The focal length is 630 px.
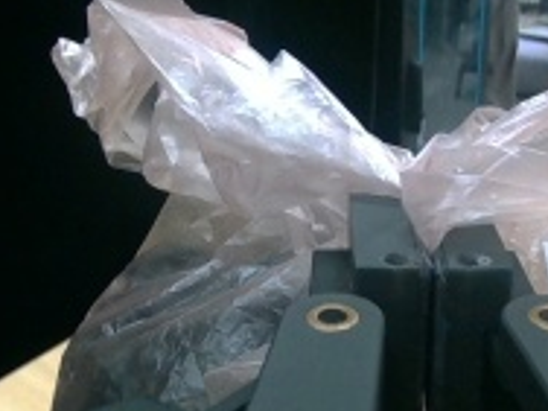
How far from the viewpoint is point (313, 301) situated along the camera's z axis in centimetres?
7.7

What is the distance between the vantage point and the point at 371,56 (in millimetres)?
1433

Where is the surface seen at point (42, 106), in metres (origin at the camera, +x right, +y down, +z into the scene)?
(-0.429, -0.188, 1.243)

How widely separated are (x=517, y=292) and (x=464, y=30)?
188.2 centimetres

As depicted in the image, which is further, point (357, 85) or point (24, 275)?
point (357, 85)

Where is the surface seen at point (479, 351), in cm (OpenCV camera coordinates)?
(2.7, 1.9, 8.2)

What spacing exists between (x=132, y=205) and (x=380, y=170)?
139.8cm

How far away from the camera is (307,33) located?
1.478 metres

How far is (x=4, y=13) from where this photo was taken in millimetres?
1147

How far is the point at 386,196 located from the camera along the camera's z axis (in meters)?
0.109

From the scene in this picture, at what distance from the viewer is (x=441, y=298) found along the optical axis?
0.082 metres

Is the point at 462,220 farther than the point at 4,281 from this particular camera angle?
No

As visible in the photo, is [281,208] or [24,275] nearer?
[281,208]

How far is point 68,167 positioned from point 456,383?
1.311 meters

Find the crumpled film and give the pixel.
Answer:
(467, 141)

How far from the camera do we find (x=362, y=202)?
104 millimetres

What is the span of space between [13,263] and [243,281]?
124.6 centimetres

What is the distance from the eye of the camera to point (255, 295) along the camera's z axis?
12.3cm
